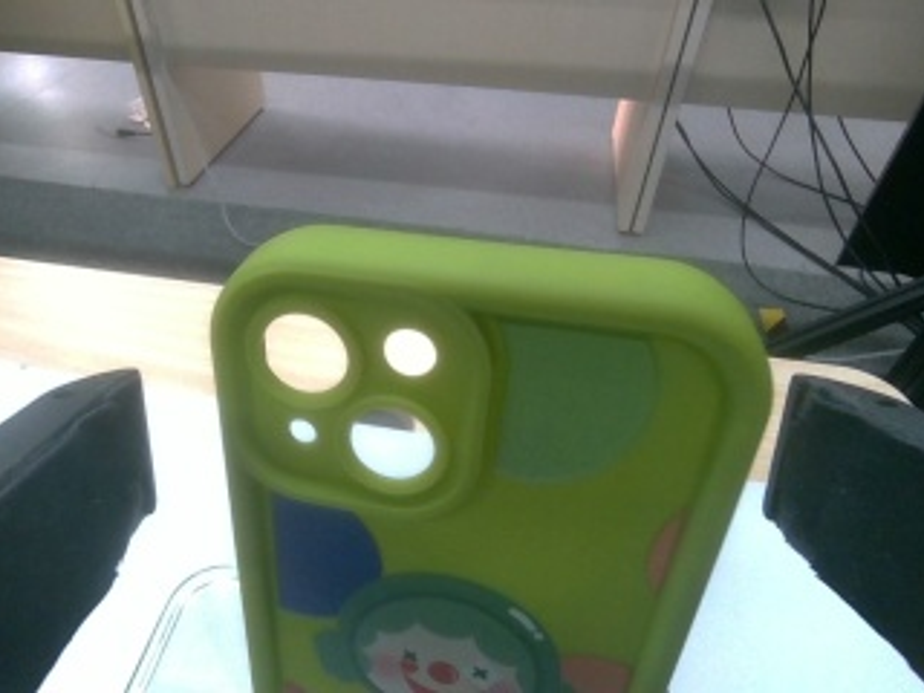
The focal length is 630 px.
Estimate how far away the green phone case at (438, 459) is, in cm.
9.3
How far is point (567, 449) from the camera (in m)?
0.090
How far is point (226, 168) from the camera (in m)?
1.763
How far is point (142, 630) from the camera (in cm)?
20.0
